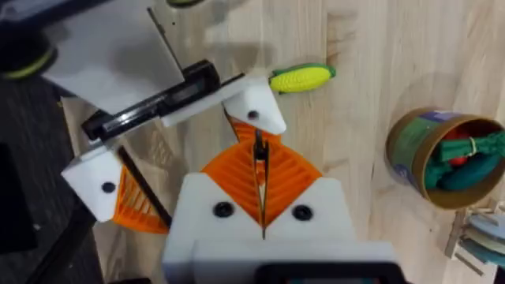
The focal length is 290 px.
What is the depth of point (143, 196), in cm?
25.6
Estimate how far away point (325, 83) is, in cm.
43.1
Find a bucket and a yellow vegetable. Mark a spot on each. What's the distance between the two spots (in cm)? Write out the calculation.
Bucket: at (442, 158), depth ≈ 39.3 cm
Yellow vegetable: at (301, 78), depth ≈ 39.1 cm
Gap in the image plane ≈ 22.1 cm
Depth gap = 39.3 - 39.1 = 0.2 cm
Straight-line distance = √(gap in the image plane² + depth gap²) = √(22.1² + 0.2²) = 22.1 cm
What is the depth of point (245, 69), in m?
0.402
